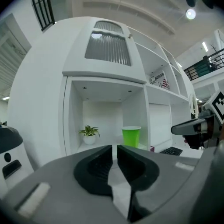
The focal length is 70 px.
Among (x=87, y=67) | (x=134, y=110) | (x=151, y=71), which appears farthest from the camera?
(x=151, y=71)

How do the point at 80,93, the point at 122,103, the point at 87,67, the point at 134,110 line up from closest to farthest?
the point at 87,67 → the point at 80,93 → the point at 134,110 → the point at 122,103

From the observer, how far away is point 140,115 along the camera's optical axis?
25.3cm

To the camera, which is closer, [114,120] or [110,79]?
[110,79]

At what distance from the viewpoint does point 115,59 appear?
8.09 inches

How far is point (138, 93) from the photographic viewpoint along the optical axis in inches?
10.31

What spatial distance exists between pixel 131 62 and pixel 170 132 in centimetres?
90.3

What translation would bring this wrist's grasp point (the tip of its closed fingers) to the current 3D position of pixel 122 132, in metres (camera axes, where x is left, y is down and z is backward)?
(-0.027, 0.017, -0.108)

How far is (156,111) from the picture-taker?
586 millimetres

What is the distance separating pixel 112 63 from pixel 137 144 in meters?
0.29

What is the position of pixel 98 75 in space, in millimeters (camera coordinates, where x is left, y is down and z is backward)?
(43, -112, -186)

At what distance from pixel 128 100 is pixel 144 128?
177mm

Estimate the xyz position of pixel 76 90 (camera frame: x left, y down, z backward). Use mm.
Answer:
(133, -82, -226)

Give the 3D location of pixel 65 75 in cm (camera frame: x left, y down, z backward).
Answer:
(14.0, -11.0, -16.1)

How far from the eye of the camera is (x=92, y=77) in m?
0.18

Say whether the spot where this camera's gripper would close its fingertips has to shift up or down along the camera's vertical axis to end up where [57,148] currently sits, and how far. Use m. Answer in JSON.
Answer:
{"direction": "down", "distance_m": 0.210}

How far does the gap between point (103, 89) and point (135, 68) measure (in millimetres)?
152

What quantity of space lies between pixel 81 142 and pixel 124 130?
0.20 m

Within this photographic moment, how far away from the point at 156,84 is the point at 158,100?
0.17m

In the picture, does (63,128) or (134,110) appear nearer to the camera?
(63,128)

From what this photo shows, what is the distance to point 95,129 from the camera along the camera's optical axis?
29.0 centimetres

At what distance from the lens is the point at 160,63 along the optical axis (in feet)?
1.33

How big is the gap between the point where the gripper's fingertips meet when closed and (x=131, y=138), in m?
0.11

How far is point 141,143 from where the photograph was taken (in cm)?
23.9

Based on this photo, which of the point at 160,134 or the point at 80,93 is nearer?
the point at 80,93

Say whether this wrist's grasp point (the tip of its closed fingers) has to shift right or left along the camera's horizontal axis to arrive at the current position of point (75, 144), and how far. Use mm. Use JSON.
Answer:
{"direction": "left", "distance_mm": 131}

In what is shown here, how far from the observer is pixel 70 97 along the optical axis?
0.17m
